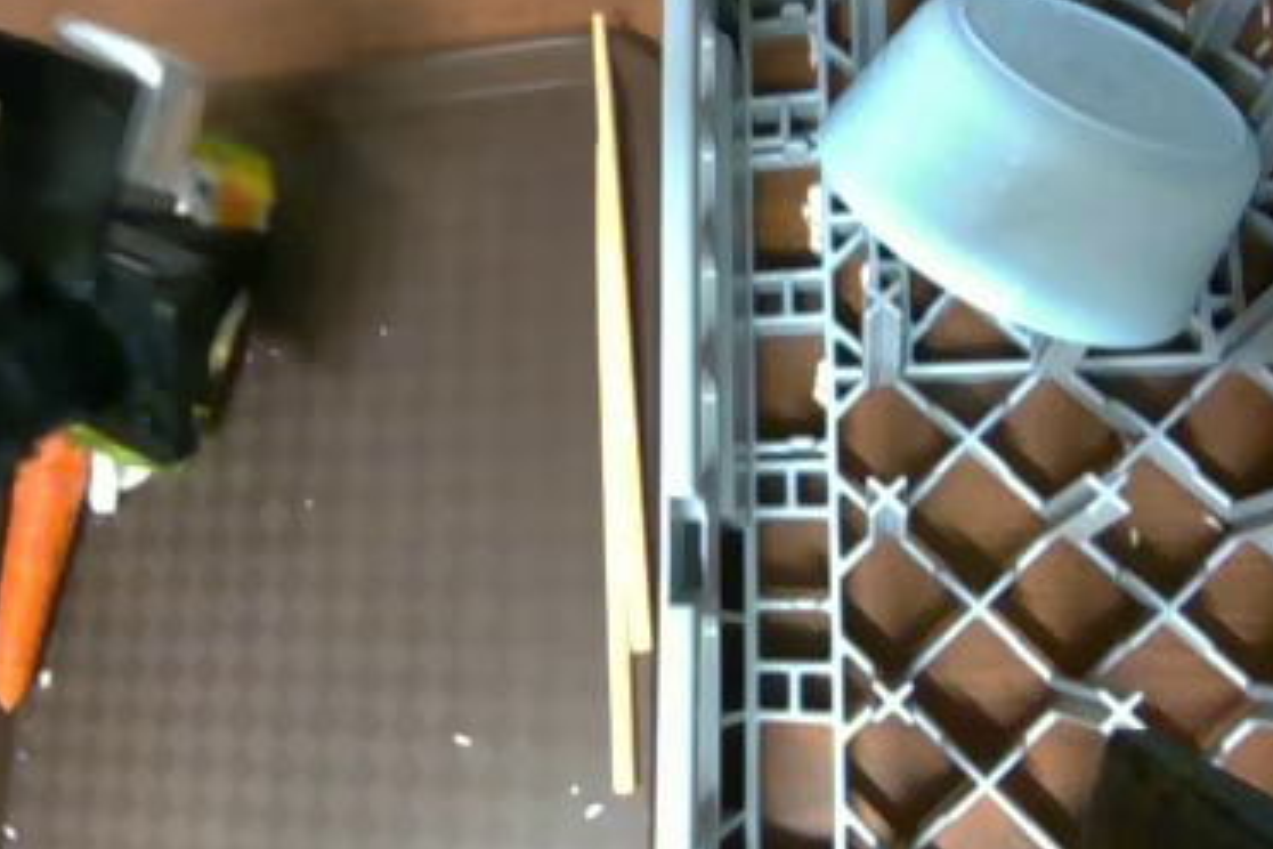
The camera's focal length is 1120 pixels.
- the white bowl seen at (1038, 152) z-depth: 0.268 metres
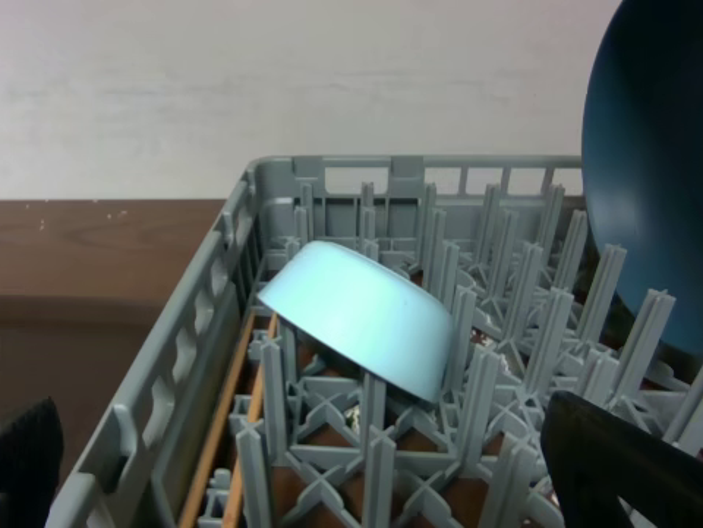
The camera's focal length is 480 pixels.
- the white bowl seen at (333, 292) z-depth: 0.236 metres
